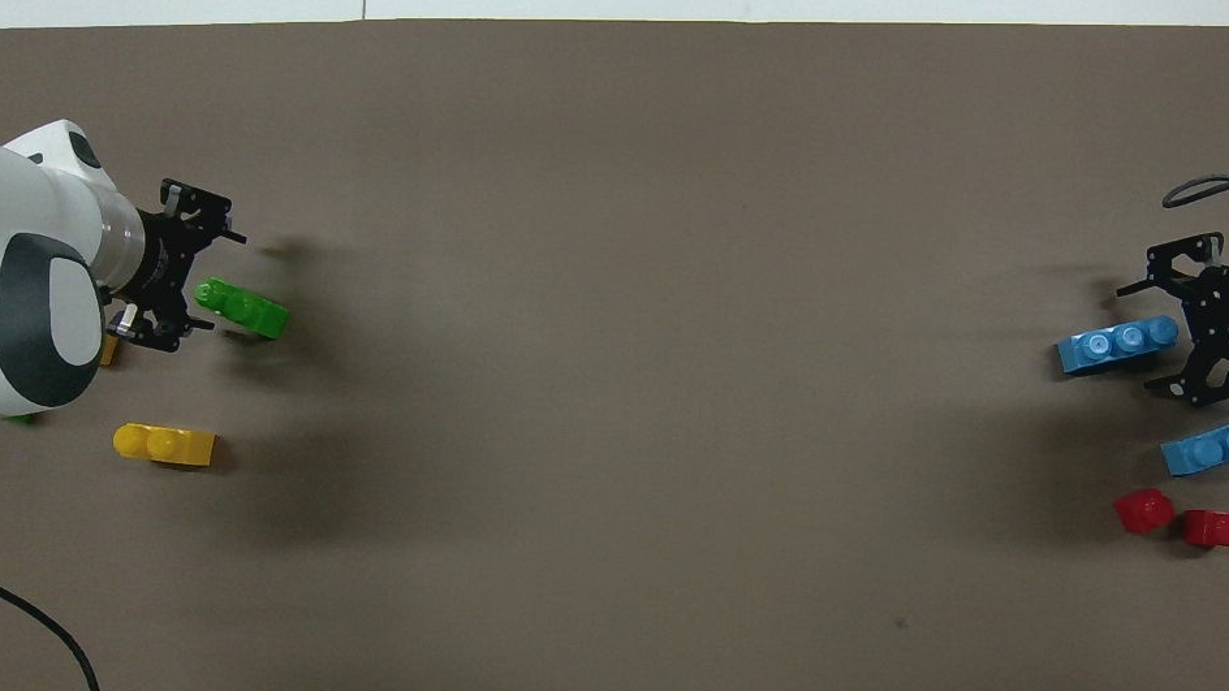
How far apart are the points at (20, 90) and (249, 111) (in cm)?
24.3
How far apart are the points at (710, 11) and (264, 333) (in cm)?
54.2
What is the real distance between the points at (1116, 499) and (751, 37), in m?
0.58
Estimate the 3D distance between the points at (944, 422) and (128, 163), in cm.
84.4
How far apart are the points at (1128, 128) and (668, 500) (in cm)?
58.4
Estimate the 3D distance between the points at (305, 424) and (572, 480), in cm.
26.0
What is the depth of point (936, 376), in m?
0.86
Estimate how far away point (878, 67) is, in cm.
89.4
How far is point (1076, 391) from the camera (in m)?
0.85
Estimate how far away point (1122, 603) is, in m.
0.84
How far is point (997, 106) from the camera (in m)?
0.89
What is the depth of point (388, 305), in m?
0.87
